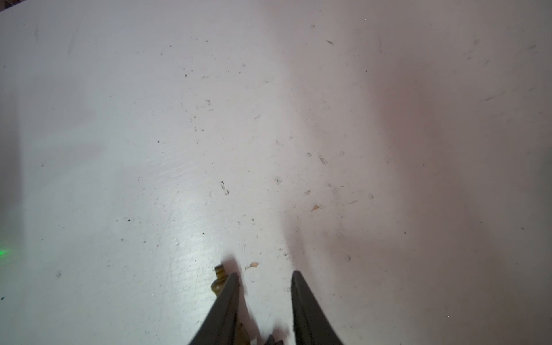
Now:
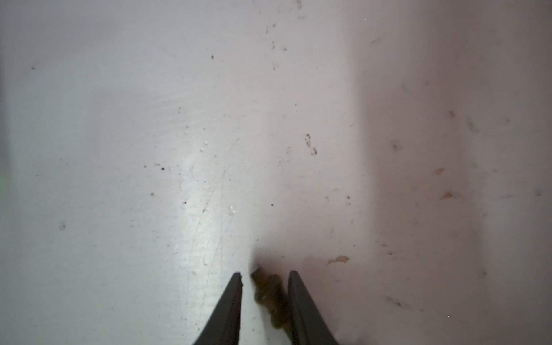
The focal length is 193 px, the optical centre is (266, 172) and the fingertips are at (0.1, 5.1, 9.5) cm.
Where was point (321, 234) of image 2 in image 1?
[237, 249]
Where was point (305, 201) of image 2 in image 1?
[225, 227]
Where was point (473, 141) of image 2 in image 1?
[325, 169]
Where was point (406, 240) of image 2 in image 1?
[294, 243]
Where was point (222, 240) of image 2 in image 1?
[171, 265]
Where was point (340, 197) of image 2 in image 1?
[247, 220]
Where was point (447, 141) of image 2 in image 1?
[309, 172]
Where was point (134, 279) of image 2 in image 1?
[110, 306]
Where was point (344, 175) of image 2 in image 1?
[248, 204]
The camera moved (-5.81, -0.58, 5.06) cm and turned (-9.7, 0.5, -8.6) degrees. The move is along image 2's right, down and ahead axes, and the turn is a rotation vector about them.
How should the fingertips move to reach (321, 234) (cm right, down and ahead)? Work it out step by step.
Match in image 1: (237, 249)
Lens distortion: small
Without the rotation = (237, 249) rotated by (9.7, -0.5, 8.6) degrees = (228, 208)
Parallax in x = 228 - 321 = -93 px
Pixels from centre = 228 - 266 = -38 px
Depth = (focal length * move right - pixels from centre * move ahead) / parallax = (193 * (-5.81) - (-38) * 5.06) / (-93) = (-1121.33 - (-192.28)) / (-93) = -929.05 / (-93) = 10.0 cm
Right of the camera ≈ 2.8 cm
Down from the camera ≈ 3.0 cm
Offset = (right, down, depth) - fingertips = (2.8, 3.0, 10.0) - (0.1, 5.1, 9.5) = (2.7, -2.1, 0.5) cm
Between the fingers? maybe
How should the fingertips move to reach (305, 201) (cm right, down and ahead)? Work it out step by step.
Match in image 1: (225, 227)
Lens distortion: small
Without the rotation = (225, 227) rotated by (9.7, -0.5, 8.6) degrees = (219, 187)
Parallax in x = 219 - 305 = -86 px
Pixels from centre = 219 - 266 = -47 px
Depth = (focal length * move right - pixels from centre * move ahead) / parallax = (193 * (-5.81) - (-47) * 5.06) / (-86) = (-1121.33 - (-237.82)) / (-86) = -883.51 / (-86) = 10.3 cm
Right of the camera = (x - centre x) * depth / focal length = (305 - 266) * 10.3 / 193 = 2.1 cm
Down from the camera = (y - centre y) * depth / focal length = (201 - 172) * 10.3 / 193 = 1.5 cm
Offset = (right, down, depth) - fingertips = (2.1, 1.5, 10.3) - (0.1, 5.1, 9.5) = (2.0, -3.6, 0.8) cm
Between the fingers? no
